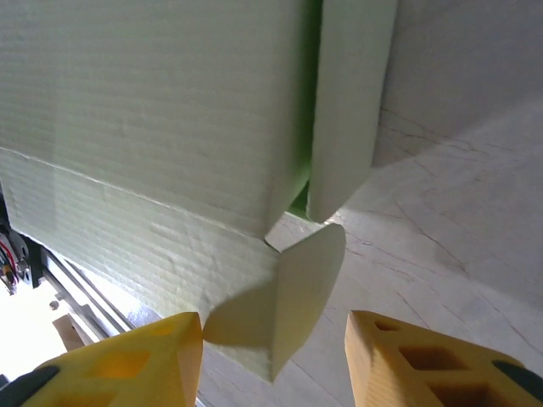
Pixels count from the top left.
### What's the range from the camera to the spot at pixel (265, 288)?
81 millimetres.

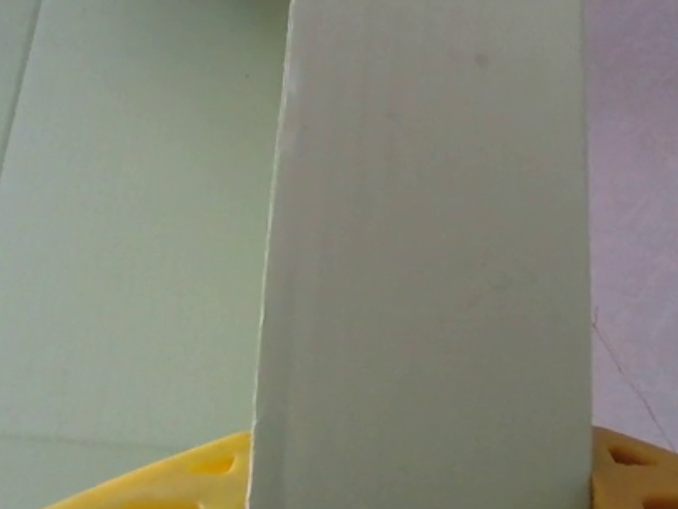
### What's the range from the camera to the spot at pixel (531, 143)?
77 millimetres.

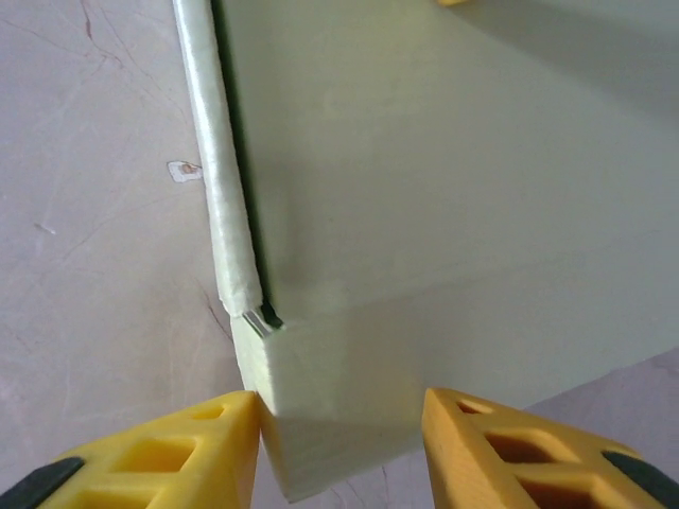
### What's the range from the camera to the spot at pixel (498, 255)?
94 millimetres.

